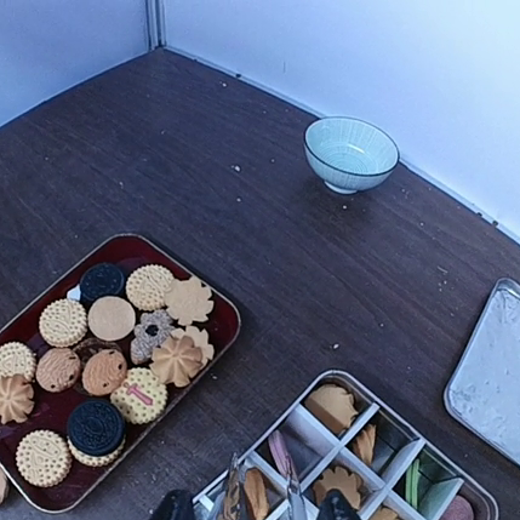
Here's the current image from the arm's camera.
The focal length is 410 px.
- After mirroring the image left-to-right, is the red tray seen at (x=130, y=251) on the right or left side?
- Right
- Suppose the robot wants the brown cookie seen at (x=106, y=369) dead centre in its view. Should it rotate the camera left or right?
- Left
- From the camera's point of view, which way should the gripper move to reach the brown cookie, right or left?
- Left
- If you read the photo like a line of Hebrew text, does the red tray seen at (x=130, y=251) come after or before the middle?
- After
